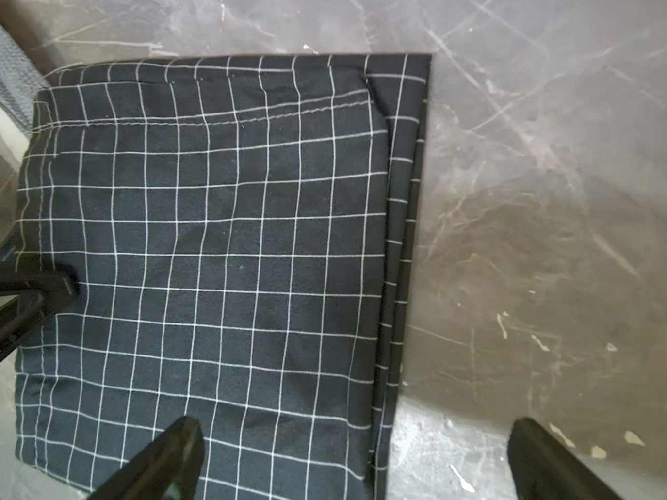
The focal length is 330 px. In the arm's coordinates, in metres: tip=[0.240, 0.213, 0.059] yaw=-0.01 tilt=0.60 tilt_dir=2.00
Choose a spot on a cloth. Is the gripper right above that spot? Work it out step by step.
Cloth: at (221, 183)
Spot straight below the gripper: (383, 381)
Error right in the image ≈ -0.080 m
Error up in the image ≈ 0.085 m
Image right, in the arm's axes = (cos(yaw), sin(yaw)) = (cos(-0.01), sin(-0.01)) = (1.000, -0.010)
Image up, in the arm's axes = (-sin(yaw), cos(yaw)) = (0.010, 1.000)
Move = error right · image right + error up · image up = -0.080 · (1.000, -0.010) + 0.085 · (0.010, 1.000) = (-0.079, 0.086) m
Target = tip + move = (0.240, 0.213) + (-0.079, 0.086) = (0.161, 0.299) m
Length of the move = √((-0.079)² + 0.086²) = 0.117 m
Lined up (within 0.02 m)? 0.117 ≥ 0.02, so no
